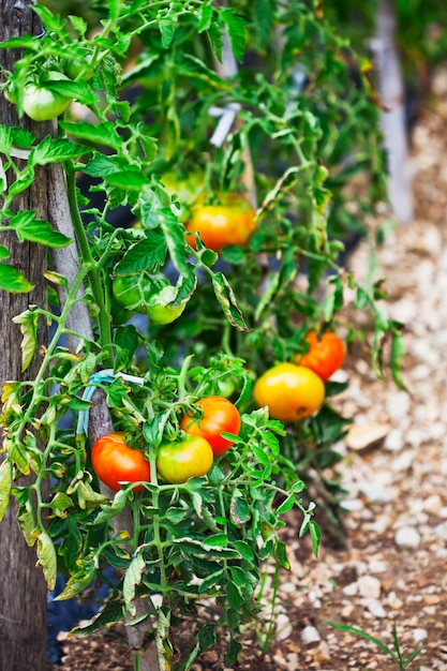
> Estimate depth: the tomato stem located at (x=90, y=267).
128.8 cm.
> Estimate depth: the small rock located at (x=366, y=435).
197.7 cm.
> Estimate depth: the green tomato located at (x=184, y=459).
127.5 cm.
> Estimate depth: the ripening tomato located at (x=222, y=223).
161.9 cm.
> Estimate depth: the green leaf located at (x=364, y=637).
151.0 cm.
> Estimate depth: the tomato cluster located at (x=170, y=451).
127.7 cm.
